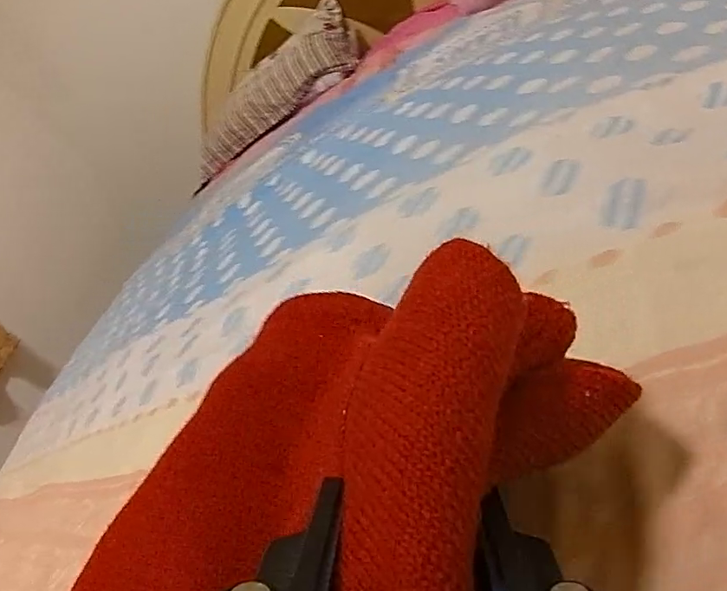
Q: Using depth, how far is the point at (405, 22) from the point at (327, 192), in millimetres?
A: 1119
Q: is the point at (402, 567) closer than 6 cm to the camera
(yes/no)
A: no
